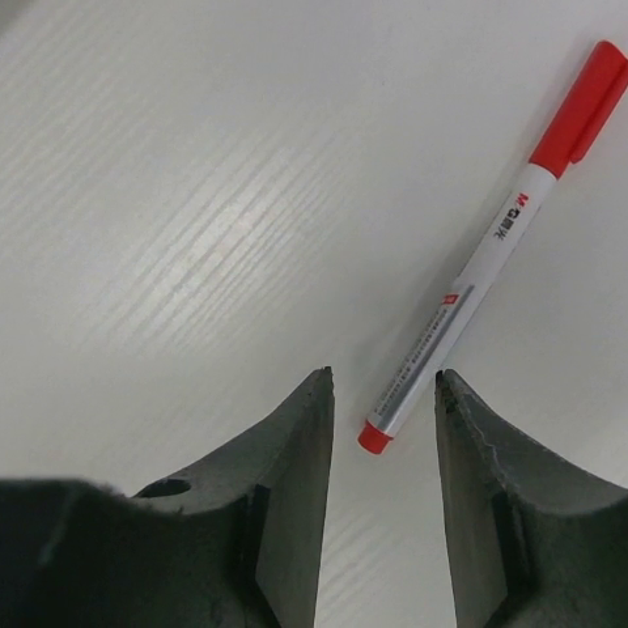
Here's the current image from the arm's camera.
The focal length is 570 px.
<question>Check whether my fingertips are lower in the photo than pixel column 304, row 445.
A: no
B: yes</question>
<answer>A</answer>
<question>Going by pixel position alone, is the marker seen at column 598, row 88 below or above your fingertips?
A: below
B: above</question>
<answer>B</answer>
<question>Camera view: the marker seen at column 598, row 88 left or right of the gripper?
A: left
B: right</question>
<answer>B</answer>
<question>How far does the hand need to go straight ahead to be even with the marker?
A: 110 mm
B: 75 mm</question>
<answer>B</answer>
